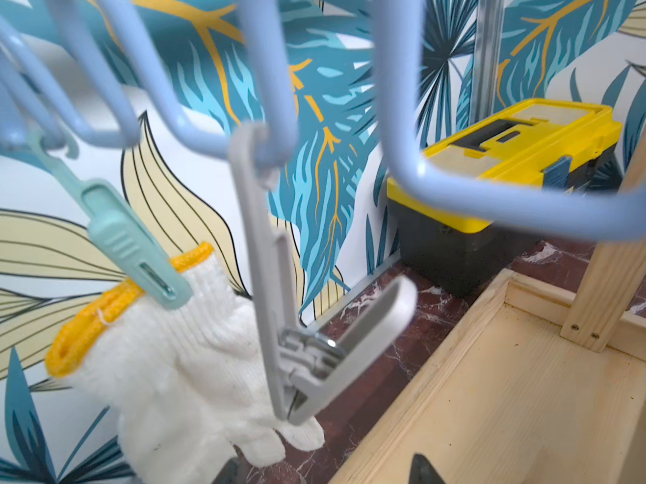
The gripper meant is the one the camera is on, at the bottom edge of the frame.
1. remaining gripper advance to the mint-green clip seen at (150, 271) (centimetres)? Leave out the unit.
7.8
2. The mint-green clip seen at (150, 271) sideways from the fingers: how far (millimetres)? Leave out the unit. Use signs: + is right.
-82
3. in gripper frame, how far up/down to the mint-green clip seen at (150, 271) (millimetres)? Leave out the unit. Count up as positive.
22
